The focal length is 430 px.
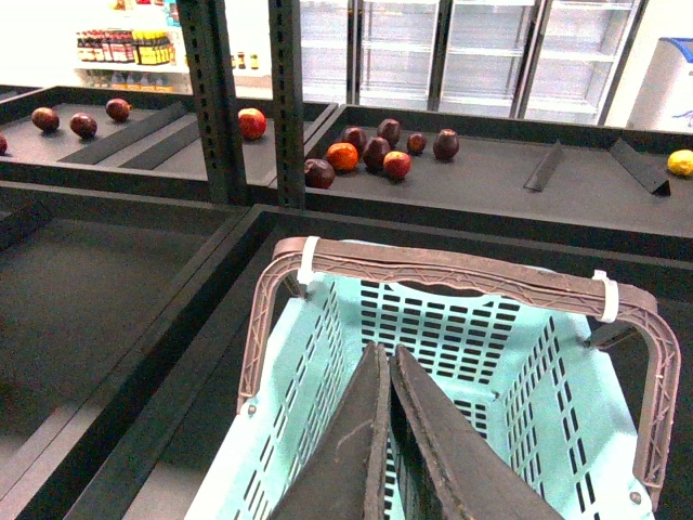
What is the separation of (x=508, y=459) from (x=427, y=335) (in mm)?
168

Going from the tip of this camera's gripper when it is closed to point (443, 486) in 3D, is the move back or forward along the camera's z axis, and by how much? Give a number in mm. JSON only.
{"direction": "back", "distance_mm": 41}

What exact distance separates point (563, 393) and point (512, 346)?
13.6 centimetres

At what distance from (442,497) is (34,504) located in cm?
48.4

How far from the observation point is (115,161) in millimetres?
1235

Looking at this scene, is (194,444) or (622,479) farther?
(194,444)

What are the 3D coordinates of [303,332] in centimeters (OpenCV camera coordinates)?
(-4.1, 6.4, 41.6)

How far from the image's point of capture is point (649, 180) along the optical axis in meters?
1.16

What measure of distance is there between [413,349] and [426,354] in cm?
1.8

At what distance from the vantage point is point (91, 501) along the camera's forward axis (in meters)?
0.44

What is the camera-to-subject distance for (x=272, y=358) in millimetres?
352

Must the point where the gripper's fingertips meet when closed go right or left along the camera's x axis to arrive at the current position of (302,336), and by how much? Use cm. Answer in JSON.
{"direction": "left", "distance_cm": 5.1}

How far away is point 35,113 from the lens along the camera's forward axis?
1.40 m

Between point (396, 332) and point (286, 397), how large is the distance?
21.9 cm

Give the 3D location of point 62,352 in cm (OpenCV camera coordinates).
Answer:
(-41.9, 12.9, 63.1)

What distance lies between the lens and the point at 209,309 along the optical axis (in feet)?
2.25

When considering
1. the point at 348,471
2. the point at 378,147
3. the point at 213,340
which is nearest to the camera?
the point at 348,471

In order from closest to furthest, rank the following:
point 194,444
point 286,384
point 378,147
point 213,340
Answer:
point 286,384
point 194,444
point 213,340
point 378,147

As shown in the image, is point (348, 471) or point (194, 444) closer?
point (348, 471)

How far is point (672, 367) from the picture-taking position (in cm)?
26.8

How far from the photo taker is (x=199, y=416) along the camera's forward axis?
20.78 inches

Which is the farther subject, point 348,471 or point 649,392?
point 649,392

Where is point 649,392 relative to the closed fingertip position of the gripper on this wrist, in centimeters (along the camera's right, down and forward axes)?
(18.4, 6.0, 17.0)

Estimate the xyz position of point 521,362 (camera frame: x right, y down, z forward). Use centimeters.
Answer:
(21.3, 11.8, 52.4)

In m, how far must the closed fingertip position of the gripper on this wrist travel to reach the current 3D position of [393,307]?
0.45

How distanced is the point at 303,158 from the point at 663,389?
692 millimetres

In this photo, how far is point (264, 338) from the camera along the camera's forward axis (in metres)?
0.32
